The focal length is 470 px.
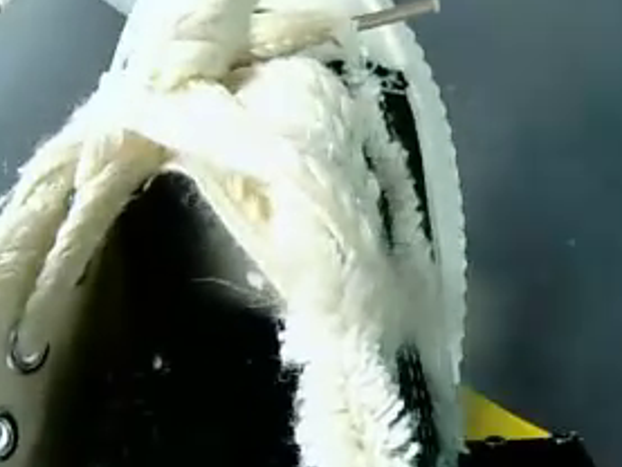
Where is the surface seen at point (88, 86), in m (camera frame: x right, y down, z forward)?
(-0.196, -0.118, 0.360)

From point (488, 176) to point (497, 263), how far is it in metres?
0.049

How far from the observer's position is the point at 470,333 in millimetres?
227

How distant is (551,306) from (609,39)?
179 millimetres

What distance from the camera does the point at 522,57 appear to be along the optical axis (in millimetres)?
255

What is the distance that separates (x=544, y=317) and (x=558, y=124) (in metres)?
0.111

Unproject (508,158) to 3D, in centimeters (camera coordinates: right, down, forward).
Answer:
(10.7, -4.2, 24.2)

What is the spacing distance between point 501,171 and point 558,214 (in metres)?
0.039

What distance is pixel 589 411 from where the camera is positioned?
0.197 metres

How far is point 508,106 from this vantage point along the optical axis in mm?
249

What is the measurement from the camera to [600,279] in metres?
0.211

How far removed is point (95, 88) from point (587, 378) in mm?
404

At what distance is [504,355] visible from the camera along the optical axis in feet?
0.717

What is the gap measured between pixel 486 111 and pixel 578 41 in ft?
0.271

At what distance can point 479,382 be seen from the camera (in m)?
0.219

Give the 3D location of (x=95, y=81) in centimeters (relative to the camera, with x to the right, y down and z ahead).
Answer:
(-18.9, -12.1, 35.8)

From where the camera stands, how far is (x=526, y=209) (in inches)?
9.15

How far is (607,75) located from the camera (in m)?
0.235
